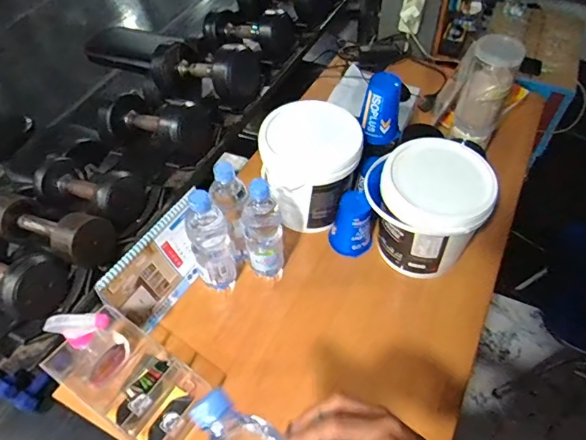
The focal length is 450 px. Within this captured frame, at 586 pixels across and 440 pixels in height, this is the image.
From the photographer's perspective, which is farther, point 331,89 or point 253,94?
point 331,89

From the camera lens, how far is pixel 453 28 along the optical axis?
1500 millimetres

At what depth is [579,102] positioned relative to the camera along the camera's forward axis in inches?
54.52

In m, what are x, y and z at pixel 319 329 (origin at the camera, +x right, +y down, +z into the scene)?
(0.047, 0.192, 0.793)

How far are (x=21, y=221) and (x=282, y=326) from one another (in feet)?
1.790

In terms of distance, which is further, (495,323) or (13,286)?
(495,323)

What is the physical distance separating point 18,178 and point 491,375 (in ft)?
5.994

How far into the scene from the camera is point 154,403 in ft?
2.423

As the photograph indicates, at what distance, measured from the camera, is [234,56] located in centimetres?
108.1

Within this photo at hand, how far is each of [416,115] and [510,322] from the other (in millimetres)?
975

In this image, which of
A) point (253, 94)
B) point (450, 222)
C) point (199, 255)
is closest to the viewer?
point (450, 222)

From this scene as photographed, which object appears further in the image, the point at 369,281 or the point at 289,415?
the point at 369,281

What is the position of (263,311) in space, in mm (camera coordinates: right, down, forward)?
(-54, 168, 835)

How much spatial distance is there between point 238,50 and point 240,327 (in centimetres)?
67.9

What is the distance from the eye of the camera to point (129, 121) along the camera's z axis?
1.054 meters

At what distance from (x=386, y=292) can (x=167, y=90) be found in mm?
783

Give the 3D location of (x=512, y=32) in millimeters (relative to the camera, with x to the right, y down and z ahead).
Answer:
(933, -796, 1854)

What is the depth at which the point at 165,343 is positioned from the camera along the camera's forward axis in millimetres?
825

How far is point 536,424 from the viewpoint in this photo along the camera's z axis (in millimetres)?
1499

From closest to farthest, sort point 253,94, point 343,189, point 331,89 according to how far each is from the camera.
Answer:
point 343,189, point 253,94, point 331,89

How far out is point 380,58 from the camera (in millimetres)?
1329

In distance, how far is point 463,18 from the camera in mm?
1496

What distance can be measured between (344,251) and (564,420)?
3.823ft
